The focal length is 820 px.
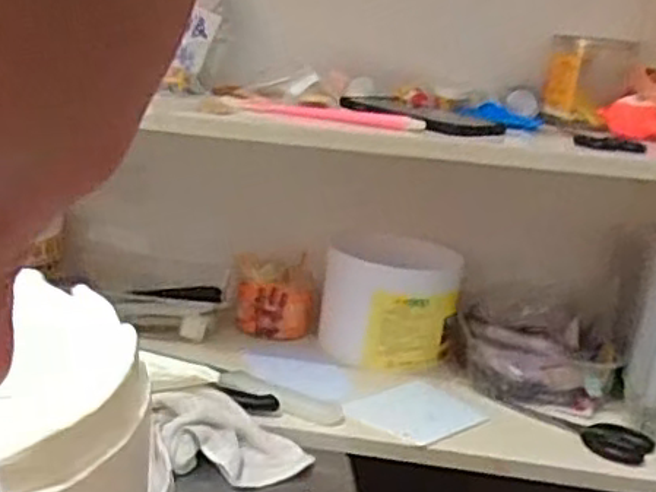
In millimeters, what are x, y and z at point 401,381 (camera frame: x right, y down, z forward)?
(74, 141, 874)

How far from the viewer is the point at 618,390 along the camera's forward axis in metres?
0.873

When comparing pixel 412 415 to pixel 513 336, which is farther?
pixel 513 336

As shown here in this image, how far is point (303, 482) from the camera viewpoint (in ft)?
2.222

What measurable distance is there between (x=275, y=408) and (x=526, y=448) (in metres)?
0.224

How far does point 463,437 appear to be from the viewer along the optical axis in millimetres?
766

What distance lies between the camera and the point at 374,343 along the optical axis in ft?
2.876

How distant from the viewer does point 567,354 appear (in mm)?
913

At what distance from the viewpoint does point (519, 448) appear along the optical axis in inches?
30.05

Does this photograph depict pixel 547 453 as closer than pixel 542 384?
Yes

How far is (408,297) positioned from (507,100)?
23.6cm

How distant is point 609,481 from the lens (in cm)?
74.9

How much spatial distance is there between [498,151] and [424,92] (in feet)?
0.663

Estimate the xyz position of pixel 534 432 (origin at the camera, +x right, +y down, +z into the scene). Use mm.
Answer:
(189, 174, 803)

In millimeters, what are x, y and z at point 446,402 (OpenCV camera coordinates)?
(114, 154, 835)

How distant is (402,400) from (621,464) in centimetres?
19.5

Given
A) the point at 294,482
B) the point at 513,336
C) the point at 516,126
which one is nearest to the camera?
the point at 294,482

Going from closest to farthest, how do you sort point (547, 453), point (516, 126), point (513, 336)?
point (547, 453) → point (516, 126) → point (513, 336)

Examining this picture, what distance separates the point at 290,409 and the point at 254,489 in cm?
10.9

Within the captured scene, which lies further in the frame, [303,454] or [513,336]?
[513,336]

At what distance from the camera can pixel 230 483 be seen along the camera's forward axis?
65.4 cm

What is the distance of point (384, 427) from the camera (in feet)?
2.513
